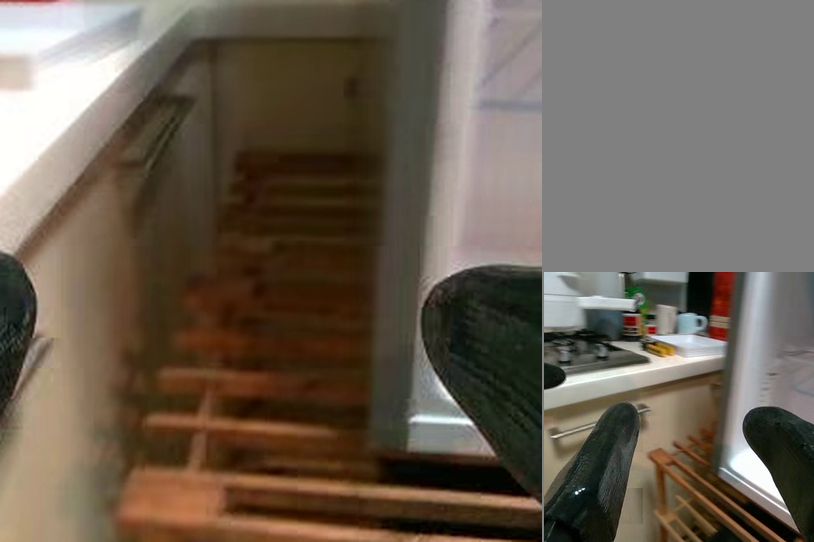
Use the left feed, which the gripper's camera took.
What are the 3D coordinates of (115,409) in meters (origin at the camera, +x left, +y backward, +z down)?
(0.123, -0.611, 0.108)

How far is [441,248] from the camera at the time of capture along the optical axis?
370 millimetres

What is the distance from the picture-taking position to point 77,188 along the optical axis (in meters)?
0.50

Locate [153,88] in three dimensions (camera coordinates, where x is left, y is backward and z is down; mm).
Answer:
(104, -674, -161)

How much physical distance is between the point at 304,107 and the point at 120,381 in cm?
37.1

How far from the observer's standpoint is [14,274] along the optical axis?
0.09 m

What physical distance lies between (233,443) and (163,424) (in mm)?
44

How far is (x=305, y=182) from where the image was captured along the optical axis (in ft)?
2.61

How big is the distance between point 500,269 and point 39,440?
0.42 meters

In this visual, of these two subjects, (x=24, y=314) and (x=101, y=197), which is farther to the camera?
(x=101, y=197)

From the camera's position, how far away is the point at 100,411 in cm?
57.6

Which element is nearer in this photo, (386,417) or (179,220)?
(386,417)

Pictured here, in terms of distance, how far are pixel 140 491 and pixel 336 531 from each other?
0.350 feet

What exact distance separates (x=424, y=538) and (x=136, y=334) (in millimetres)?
343

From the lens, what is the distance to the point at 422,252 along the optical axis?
1.208 feet

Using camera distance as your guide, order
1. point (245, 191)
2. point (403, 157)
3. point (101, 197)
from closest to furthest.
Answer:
point (403, 157) < point (101, 197) < point (245, 191)

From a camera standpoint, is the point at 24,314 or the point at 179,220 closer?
the point at 24,314

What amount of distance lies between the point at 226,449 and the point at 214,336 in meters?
0.10

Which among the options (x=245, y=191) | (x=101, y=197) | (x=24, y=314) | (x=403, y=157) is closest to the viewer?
(x=24, y=314)

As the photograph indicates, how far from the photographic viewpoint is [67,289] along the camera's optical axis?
50.2cm

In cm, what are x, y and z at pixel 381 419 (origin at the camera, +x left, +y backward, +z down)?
(-5.6, -41.8, 7.7)

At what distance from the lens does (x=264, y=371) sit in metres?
0.51

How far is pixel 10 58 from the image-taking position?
469 millimetres
